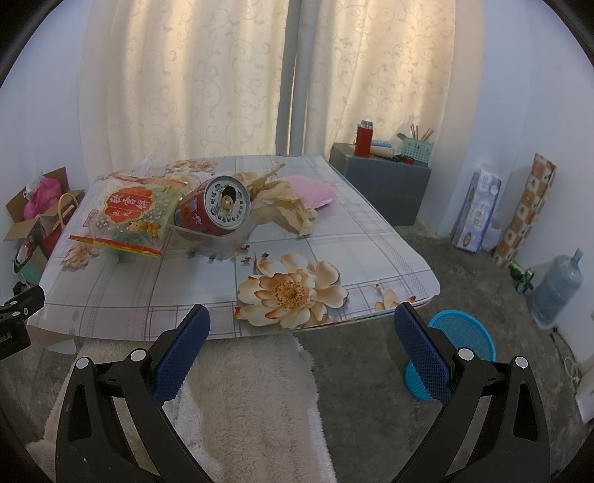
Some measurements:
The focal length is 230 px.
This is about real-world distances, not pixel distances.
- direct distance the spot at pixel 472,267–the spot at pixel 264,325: 51.6 in.
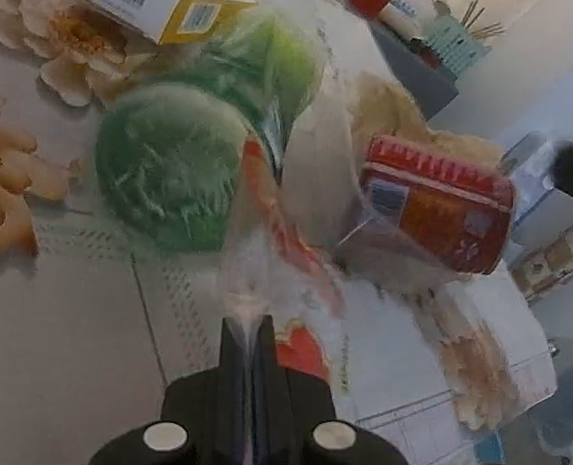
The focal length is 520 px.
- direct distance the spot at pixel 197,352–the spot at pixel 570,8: 63.0 in.
